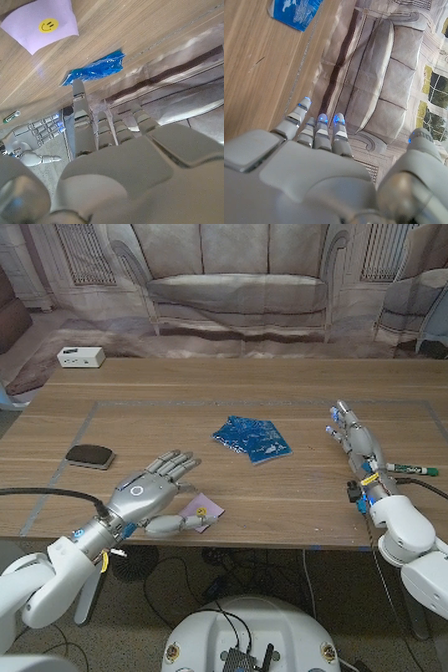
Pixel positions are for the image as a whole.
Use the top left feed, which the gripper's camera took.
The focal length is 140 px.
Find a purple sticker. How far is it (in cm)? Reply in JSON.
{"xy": [40, 25], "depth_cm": 16.5}
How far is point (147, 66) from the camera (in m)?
0.727
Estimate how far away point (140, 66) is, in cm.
74.4
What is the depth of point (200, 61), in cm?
61.6
